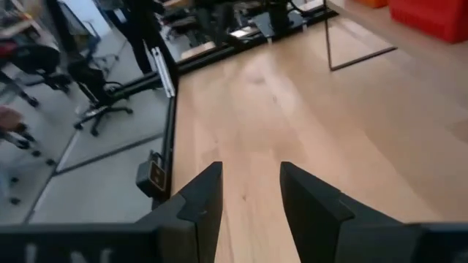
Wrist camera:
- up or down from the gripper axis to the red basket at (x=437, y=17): up
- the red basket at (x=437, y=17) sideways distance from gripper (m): right: 0.19
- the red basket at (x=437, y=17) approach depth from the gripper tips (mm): 156
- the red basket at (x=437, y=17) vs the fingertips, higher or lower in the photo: higher
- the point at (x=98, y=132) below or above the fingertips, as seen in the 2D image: above
